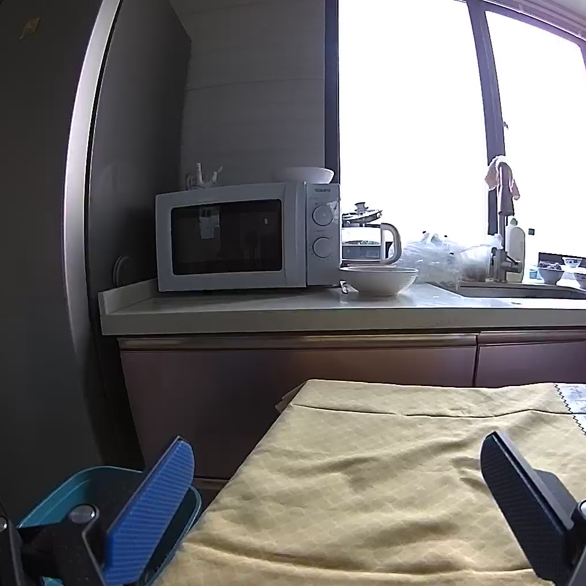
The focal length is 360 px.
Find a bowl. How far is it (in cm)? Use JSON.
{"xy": [369, 279], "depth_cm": 77.5}
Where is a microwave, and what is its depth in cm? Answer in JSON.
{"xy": [244, 235], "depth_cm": 77.1}
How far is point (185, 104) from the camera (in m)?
0.965
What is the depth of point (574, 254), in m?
1.365
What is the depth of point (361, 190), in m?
1.239
